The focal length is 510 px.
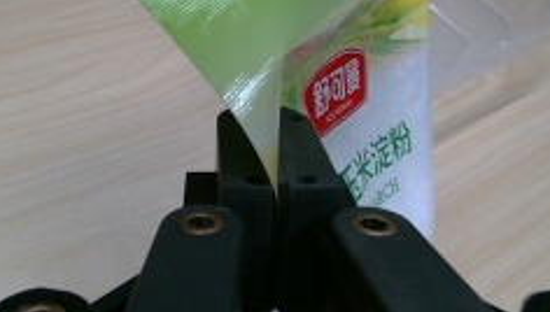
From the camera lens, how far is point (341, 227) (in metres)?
0.078

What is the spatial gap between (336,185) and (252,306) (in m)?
0.026

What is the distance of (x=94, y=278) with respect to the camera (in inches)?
9.41

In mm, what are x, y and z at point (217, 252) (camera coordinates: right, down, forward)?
(-8, 13, 70)

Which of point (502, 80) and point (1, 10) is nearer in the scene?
point (1, 10)

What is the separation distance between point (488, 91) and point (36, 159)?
34.1 cm

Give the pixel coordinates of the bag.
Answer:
[313, 43]

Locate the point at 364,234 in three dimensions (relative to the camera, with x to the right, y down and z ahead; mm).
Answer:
(13, 11, 76)

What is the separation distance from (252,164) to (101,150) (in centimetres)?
21.1

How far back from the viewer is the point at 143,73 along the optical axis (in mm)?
326

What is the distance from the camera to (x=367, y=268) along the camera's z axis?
6.9 centimetres

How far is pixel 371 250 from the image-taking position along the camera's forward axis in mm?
73

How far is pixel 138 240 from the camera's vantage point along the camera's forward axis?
258 millimetres

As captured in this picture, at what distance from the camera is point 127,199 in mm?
269

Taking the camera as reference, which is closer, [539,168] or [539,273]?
[539,273]

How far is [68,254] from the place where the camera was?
0.795 feet

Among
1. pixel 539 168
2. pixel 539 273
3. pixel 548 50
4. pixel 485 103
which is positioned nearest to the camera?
pixel 539 273

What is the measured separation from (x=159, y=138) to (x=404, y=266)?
0.809ft
